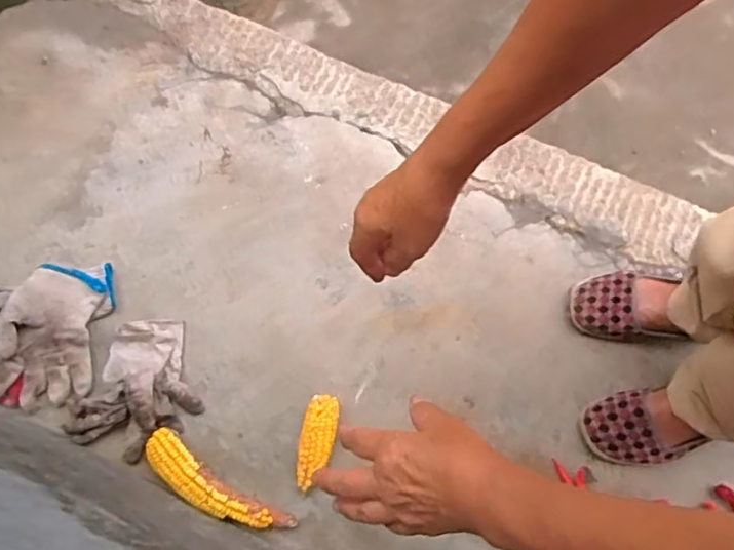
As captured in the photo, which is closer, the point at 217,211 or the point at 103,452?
the point at 103,452

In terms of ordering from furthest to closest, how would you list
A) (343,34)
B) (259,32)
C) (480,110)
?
(343,34), (259,32), (480,110)

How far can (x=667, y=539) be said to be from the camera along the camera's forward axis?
279 mm

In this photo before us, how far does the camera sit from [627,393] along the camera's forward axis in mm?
764

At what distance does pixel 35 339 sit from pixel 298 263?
0.34 m

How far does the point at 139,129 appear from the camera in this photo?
87.9 centimetres

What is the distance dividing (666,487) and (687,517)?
0.54 meters

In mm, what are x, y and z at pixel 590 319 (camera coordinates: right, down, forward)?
(285, 57, 791)

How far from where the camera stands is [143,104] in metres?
0.89

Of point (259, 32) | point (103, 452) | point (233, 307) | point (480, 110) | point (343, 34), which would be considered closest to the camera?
point (480, 110)

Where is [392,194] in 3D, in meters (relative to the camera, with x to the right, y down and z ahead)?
(0.017, -0.055, 0.418)

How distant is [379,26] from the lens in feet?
5.62

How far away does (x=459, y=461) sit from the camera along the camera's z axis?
382 mm

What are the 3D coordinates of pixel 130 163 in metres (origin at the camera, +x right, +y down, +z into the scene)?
(-0.337, -0.159, 0.866)

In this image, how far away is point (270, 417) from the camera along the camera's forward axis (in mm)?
765

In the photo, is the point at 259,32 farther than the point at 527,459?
Yes

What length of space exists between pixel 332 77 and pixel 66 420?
1.953 feet

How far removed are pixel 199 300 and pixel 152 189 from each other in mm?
179

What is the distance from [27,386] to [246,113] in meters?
0.47

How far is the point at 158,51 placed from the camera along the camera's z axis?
3.050 feet

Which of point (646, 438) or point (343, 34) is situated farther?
point (343, 34)

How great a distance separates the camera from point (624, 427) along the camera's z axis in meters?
0.74

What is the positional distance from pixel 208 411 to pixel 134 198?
0.32 metres
